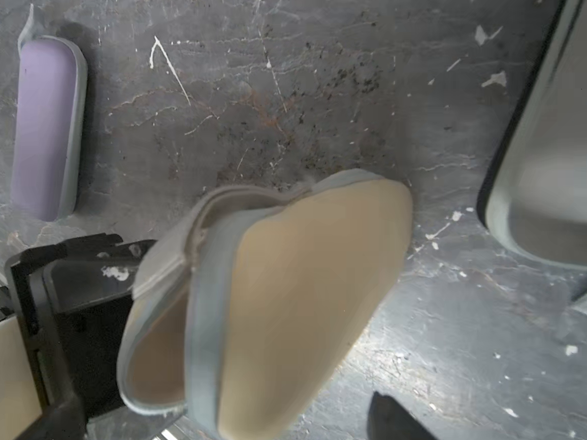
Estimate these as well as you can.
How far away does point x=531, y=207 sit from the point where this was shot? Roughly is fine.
0.22 metres
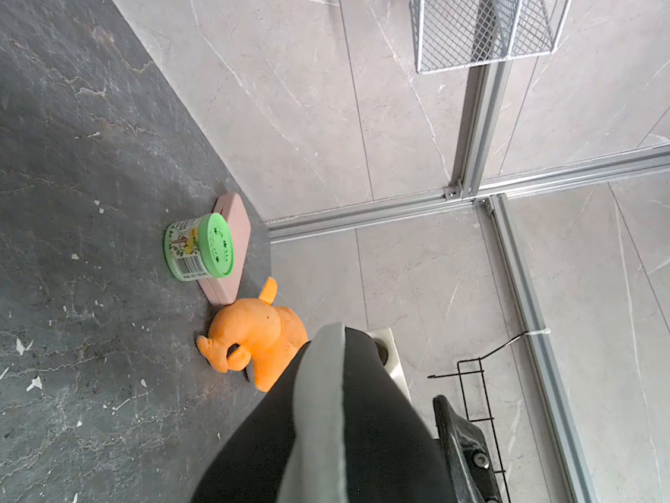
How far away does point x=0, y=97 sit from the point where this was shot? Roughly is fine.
0.25 metres
